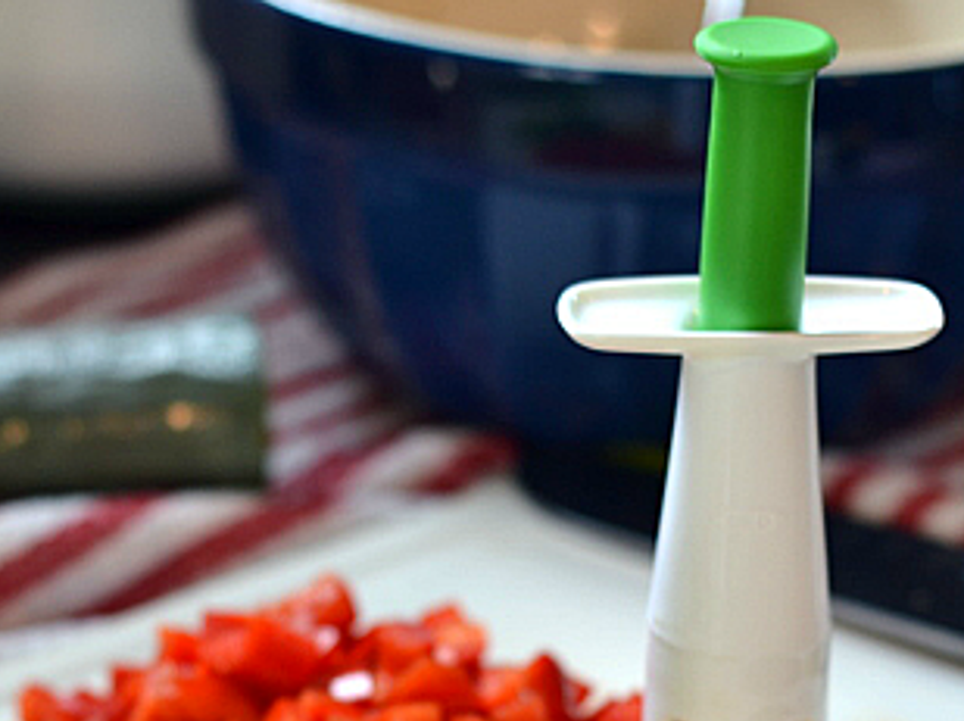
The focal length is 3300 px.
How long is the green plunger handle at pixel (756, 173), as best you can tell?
2.2 inches
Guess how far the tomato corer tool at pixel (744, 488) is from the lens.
24.5 inches
